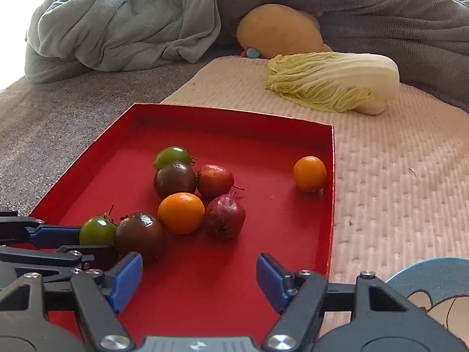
> Sliding the dark brown-green tomato at (x=139, y=232) toward the reddish fruit at (x=225, y=213)? Push it left or right, as the camera sees it?
right
> To place a cup beside the reddish fruit at (x=225, y=213) on the side away from the dark brown-green tomato at (x=139, y=232), should it go right or left of the reddish fruit at (x=225, y=213) in the image?
right
